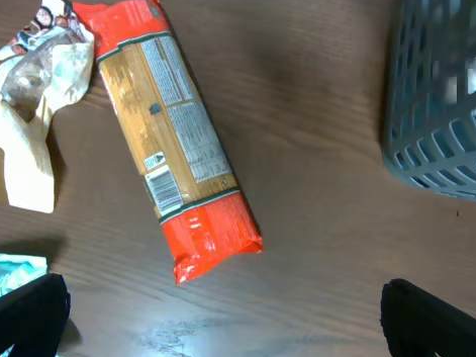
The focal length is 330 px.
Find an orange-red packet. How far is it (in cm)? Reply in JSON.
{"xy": [172, 148], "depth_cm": 31.7}
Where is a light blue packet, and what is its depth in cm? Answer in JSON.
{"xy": [0, 277], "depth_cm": 28.3}
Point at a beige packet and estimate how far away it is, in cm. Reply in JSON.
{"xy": [0, 127], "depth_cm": 29.6}
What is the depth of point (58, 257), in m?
0.330
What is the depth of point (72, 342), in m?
0.316
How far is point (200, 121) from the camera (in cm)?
32.8
